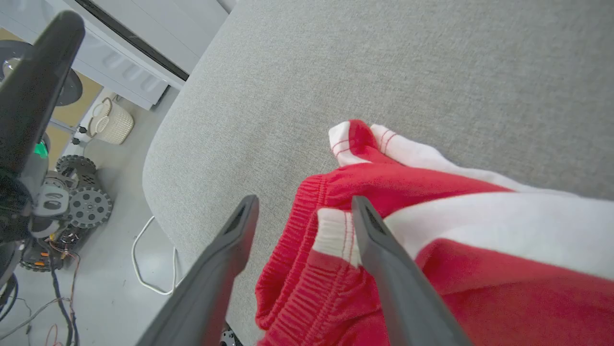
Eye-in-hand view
> Of the spot at pixel (504,128) and the spot at pixel (228,141), which is a longer way from the camera?
The spot at pixel (228,141).
> Of the spot at pixel (191,231) and the spot at pixel (203,14), which is a longer way from the camera?
The spot at pixel (203,14).
> Of the spot at pixel (376,220) and the spot at pixel (307,40), which is a longer way from the camera?
The spot at pixel (307,40).
